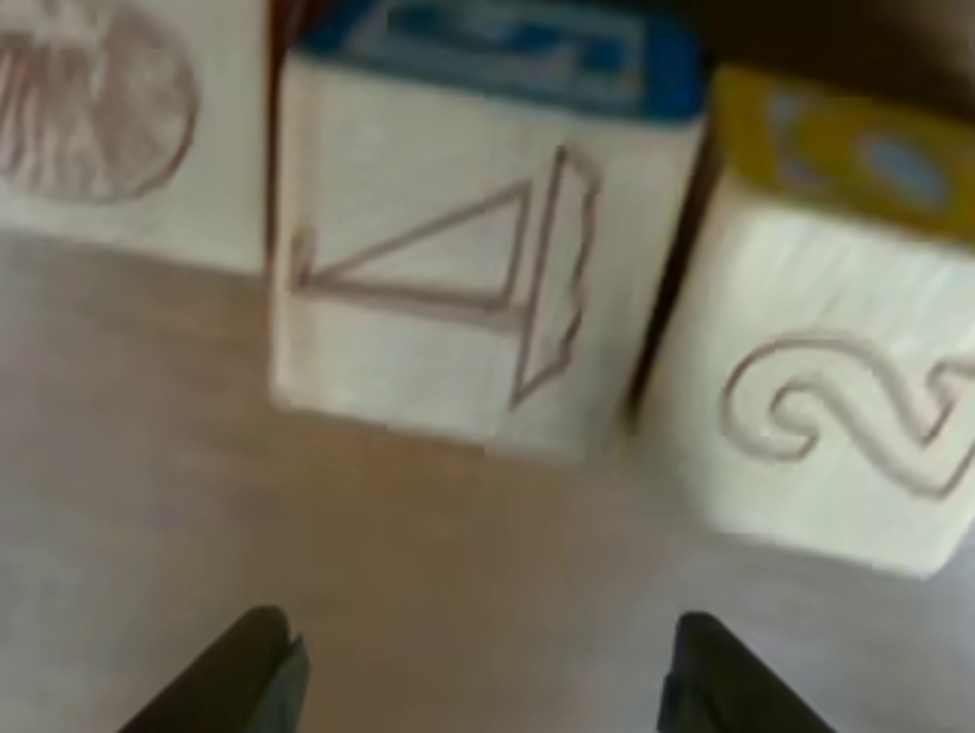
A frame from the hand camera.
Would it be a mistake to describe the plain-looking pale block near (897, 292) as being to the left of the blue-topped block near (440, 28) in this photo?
yes
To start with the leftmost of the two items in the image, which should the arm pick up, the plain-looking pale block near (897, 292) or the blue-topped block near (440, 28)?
the blue-topped block
